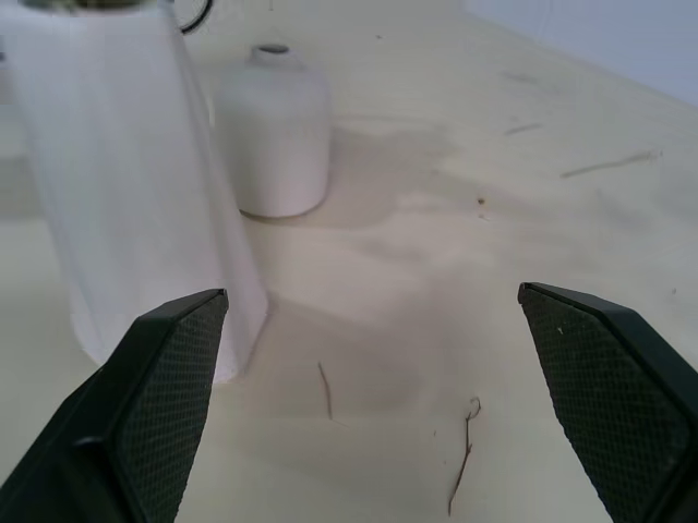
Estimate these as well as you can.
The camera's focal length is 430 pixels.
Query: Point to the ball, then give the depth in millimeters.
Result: ball not visible
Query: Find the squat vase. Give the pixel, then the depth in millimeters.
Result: (275,130), 239mm
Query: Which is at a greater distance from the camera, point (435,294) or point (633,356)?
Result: point (435,294)
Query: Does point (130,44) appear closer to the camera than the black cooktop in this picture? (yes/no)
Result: black cooktop not visible
